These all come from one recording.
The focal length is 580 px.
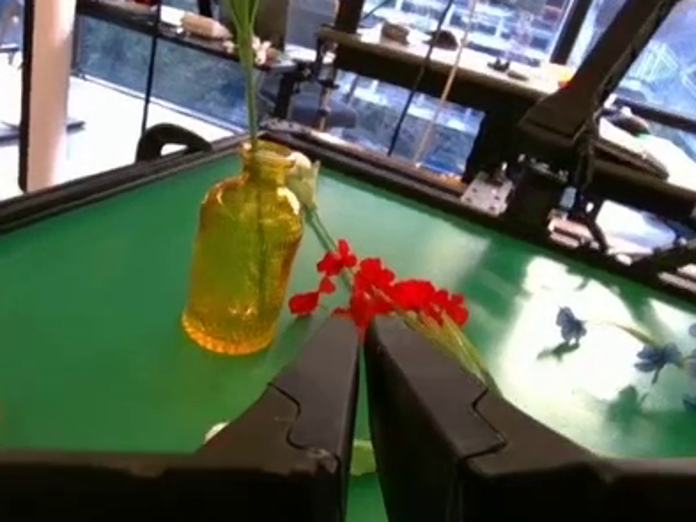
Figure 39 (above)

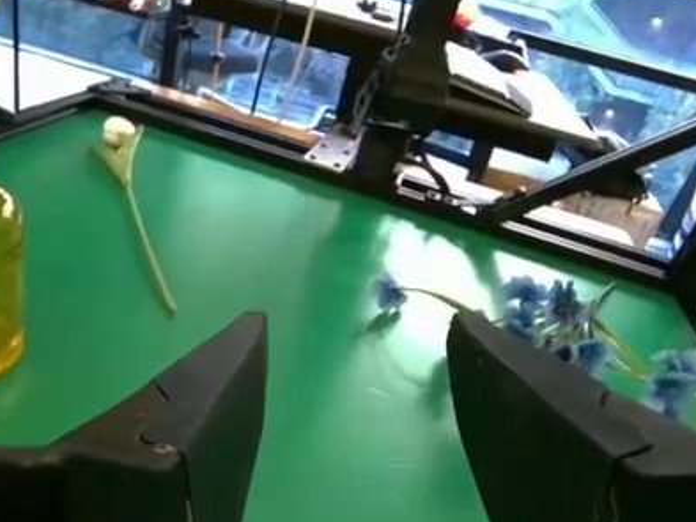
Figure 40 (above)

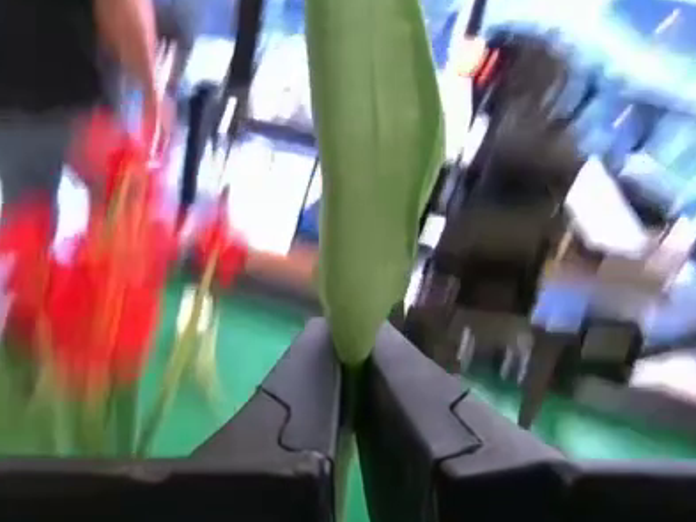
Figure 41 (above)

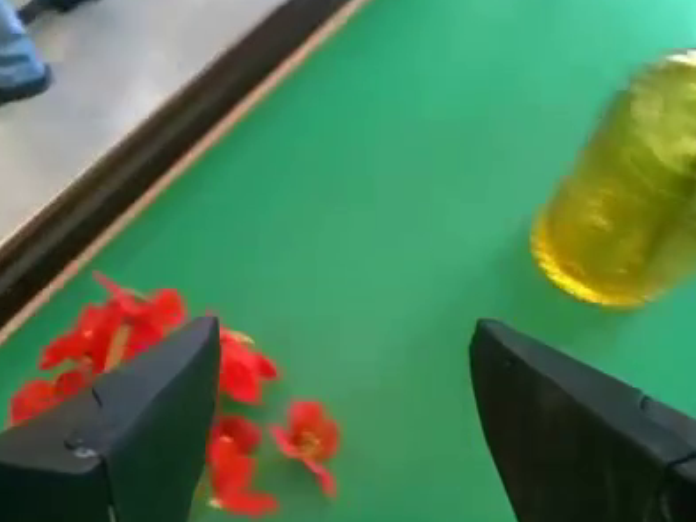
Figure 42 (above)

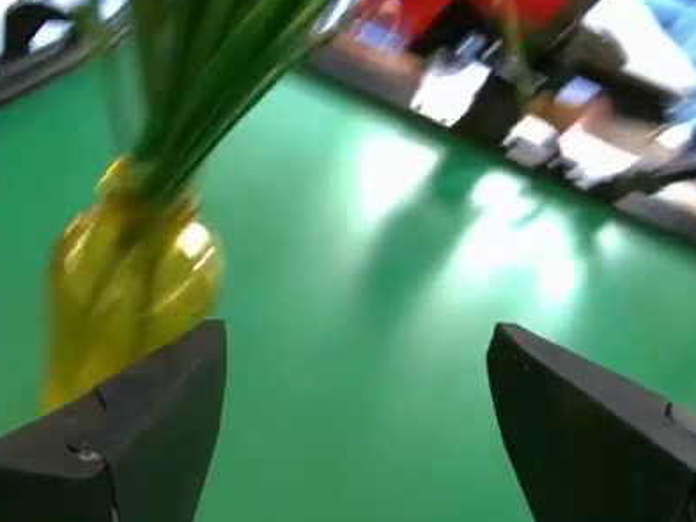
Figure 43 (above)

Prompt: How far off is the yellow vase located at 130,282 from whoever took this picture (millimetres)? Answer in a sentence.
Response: In camera coordinates, the yellow vase located at 130,282 has a depth of 186 millimeters.

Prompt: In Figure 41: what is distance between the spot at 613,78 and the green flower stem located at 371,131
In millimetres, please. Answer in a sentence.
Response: Measured in 3D, the distance from the spot at 613,78 to the green flower stem located at 371,131 is 3220 millimeters.

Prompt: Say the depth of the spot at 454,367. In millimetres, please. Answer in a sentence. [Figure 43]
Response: The camera is separated from the spot at 454,367 by 380 millimeters.

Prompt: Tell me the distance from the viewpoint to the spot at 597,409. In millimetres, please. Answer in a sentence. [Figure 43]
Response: The spot at 597,409 has a depth from the camera of 73 millimeters.

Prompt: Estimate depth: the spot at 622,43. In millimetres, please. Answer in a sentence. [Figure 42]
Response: The estimated depth of the spot at 622,43 from the camera is 353 millimeters.

